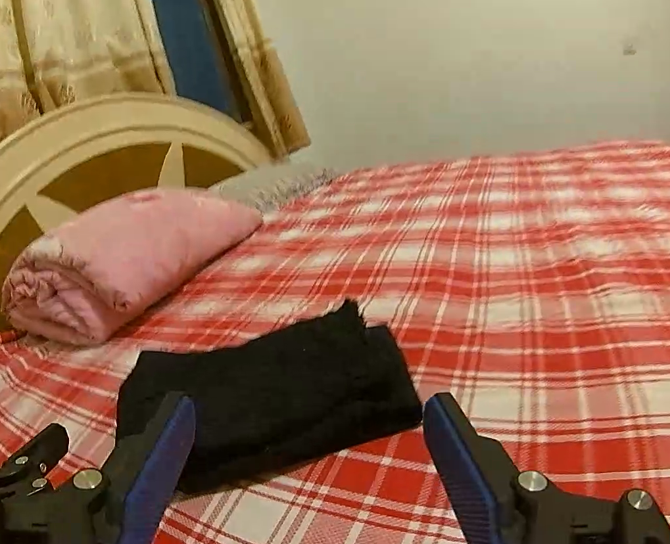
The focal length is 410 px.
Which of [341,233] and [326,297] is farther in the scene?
[341,233]

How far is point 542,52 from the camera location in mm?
1530

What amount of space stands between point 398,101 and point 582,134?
3.032 feet

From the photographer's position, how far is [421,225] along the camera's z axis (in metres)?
0.714

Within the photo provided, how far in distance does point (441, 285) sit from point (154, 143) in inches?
40.40

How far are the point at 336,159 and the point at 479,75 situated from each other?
0.812m

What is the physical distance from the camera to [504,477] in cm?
7.9

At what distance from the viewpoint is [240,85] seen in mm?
1636

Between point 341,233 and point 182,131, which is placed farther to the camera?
point 182,131

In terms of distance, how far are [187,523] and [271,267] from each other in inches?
18.54

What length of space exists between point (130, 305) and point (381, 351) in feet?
1.276

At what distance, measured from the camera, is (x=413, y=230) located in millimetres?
679

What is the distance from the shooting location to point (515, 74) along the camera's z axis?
160.3 cm

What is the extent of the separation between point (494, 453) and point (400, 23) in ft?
6.398

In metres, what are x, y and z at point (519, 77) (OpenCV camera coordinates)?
(0.881, -0.919, 1.602)

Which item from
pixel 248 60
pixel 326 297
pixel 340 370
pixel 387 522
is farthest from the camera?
pixel 248 60

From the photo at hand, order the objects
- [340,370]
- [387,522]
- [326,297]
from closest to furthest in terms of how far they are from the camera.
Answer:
1. [387,522]
2. [340,370]
3. [326,297]

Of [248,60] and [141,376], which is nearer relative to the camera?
[141,376]

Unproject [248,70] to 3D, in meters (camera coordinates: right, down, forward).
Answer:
(-0.362, -0.885, 1.580)

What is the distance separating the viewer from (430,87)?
170.2cm

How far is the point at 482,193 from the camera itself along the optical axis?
806mm

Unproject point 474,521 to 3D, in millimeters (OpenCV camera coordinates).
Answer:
(33, 57, 76)

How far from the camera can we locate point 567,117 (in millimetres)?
1613
